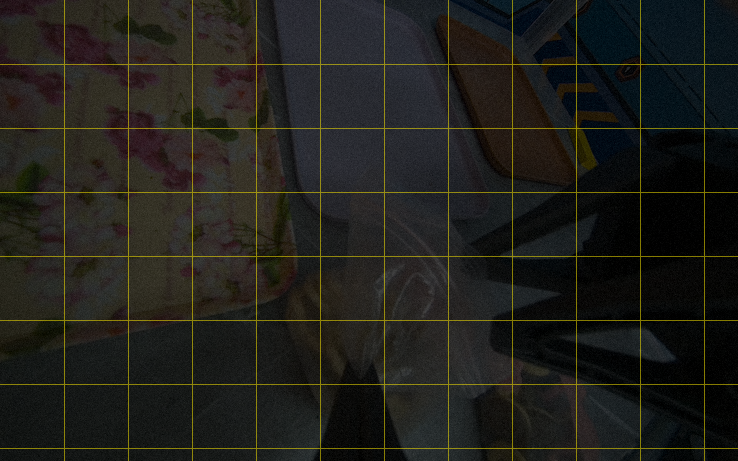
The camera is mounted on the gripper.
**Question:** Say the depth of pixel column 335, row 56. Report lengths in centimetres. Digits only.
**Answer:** 28.8

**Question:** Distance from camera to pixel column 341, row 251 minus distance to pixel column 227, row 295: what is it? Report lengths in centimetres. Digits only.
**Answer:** 4.8

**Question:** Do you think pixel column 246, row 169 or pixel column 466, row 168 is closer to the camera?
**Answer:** pixel column 246, row 169

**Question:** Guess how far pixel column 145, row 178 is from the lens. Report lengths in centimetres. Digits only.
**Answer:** 15.8

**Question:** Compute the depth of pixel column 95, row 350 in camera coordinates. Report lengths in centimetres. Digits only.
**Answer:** 12.5

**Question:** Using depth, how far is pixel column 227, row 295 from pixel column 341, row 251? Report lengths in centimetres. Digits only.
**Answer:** 8.3

